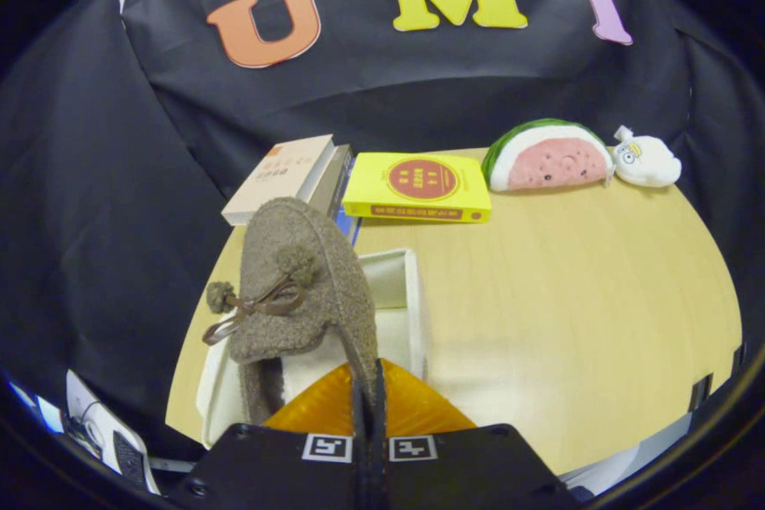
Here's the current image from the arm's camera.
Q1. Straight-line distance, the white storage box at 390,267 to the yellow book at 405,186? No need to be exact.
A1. Just about 10 in.

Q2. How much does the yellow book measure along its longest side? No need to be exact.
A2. I'd put the yellow book at 10 in.

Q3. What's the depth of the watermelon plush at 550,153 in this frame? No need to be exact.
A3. Close to 18 in.

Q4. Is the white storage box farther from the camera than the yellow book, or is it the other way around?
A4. The farther one is the yellow book.

